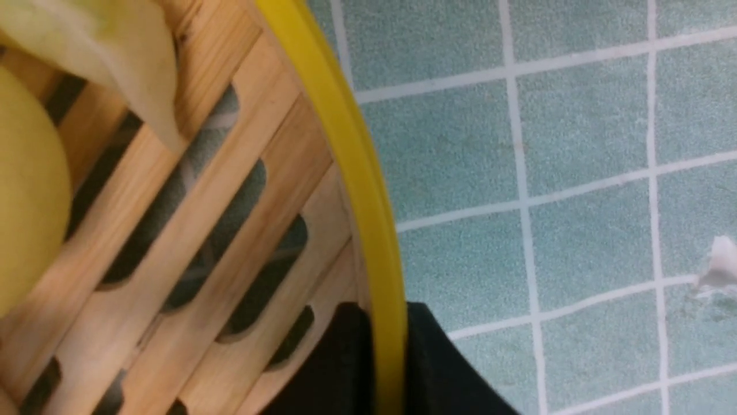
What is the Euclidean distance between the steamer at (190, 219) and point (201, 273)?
around 1.5 cm

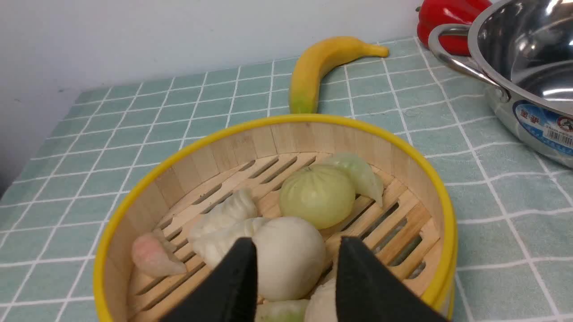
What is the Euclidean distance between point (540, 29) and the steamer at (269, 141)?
around 28.9 cm

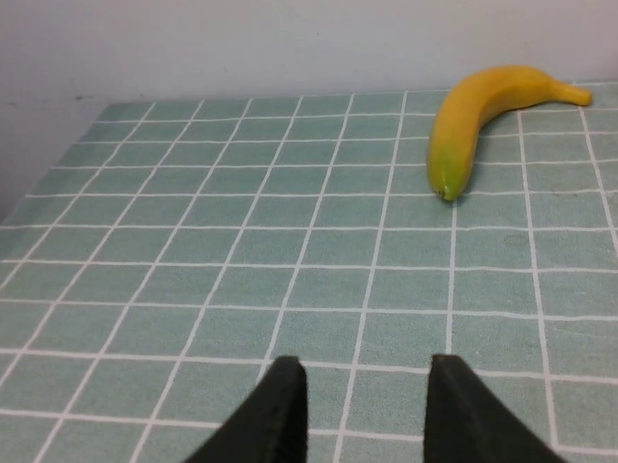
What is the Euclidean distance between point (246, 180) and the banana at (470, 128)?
around 16.5 cm

